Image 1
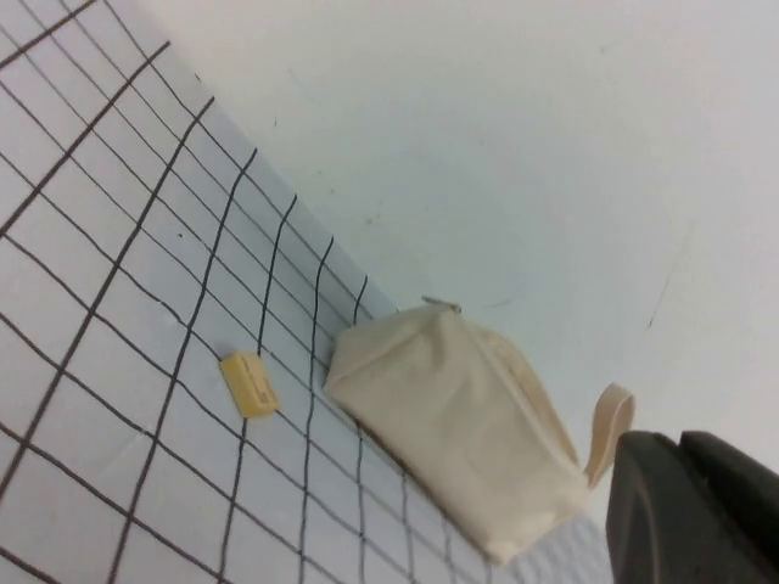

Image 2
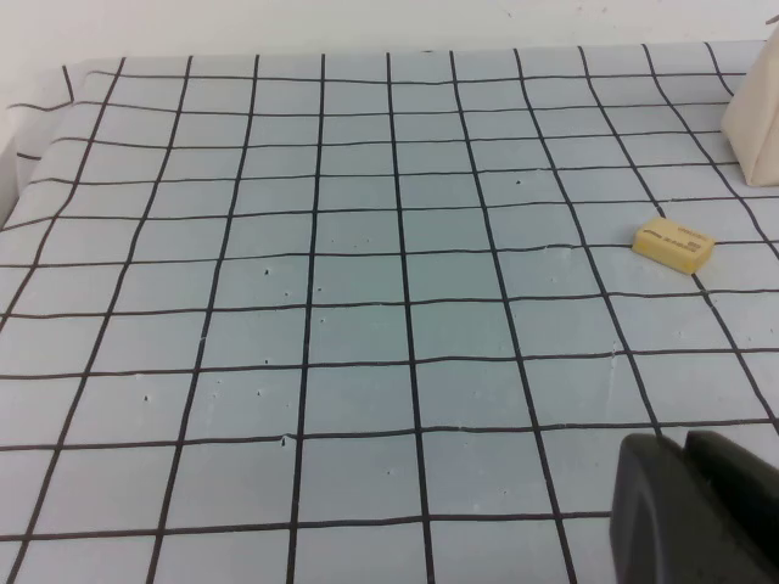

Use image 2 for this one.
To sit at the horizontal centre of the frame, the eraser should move left.
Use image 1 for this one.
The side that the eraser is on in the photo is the left.
